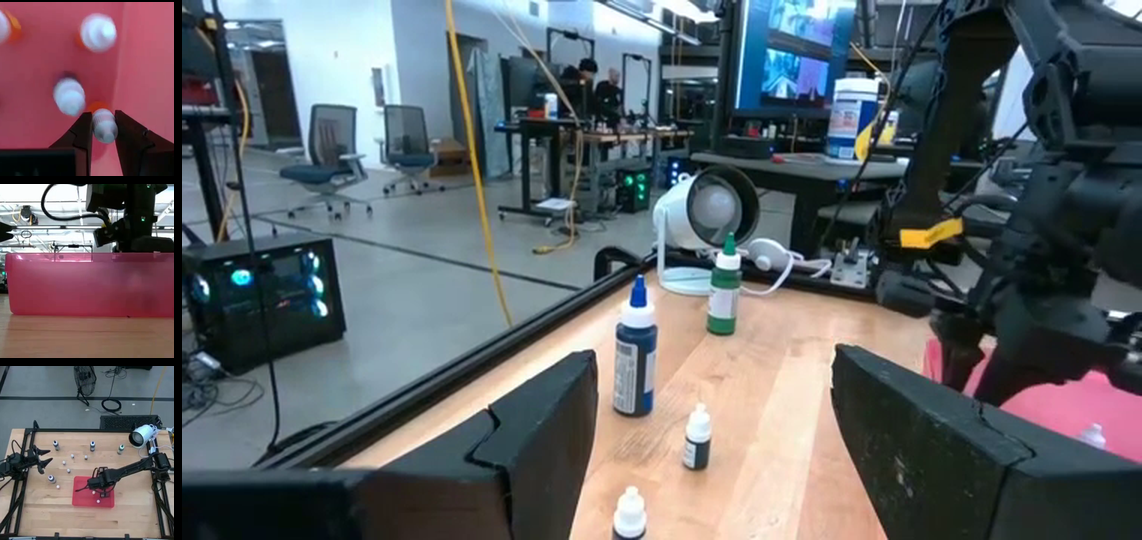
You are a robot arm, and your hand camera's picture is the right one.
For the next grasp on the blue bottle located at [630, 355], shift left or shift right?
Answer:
left
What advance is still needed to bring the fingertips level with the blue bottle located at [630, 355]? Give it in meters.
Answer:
Around 0.242 meters forward.
